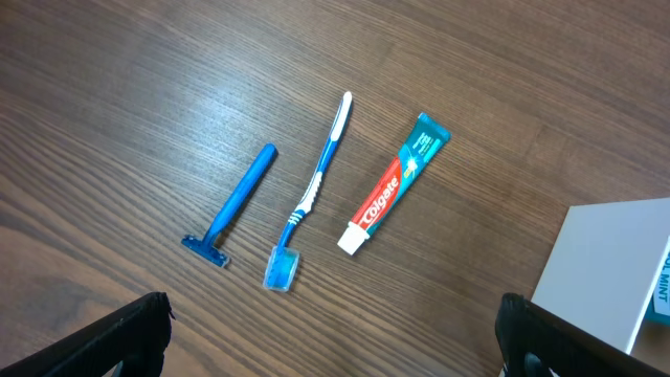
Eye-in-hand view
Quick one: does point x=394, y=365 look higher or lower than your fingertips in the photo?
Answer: lower
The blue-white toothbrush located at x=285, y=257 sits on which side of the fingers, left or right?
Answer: left
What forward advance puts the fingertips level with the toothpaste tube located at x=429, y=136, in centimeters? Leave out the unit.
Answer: 22.9
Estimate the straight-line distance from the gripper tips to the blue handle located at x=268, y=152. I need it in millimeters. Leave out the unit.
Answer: 220
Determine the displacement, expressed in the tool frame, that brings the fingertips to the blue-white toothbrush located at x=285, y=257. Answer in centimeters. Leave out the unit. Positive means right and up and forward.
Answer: -4.2, -10.6, 16.2
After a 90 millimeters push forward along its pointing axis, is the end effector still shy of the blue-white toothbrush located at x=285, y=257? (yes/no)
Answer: yes
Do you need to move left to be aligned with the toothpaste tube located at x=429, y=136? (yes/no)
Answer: no
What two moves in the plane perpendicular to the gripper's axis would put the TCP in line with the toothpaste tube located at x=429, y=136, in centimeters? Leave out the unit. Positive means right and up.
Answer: 8.6, -2.1
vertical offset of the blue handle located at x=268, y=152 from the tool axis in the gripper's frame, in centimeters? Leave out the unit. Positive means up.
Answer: -2.9
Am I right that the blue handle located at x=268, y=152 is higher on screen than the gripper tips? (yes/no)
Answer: yes
